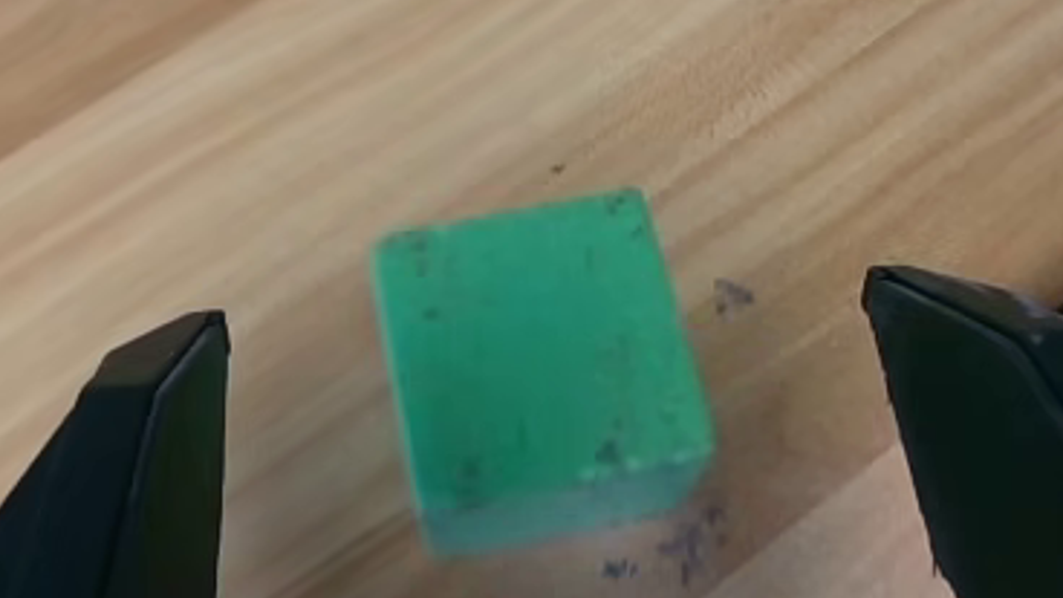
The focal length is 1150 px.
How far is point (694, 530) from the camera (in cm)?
17.9
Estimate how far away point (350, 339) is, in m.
0.195
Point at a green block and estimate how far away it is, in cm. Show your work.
Pixel: (538, 359)
Edges: (395, 402), (687, 344)
Size in the image = sqrt((687 - 395)^2 + (402 - 344)^2) = 298 px
Real size ≈ 3.9 cm
Depth = focal length * real size / size in the image = 1150 * 3.9 / 298 = 15.1 cm
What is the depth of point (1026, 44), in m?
0.211
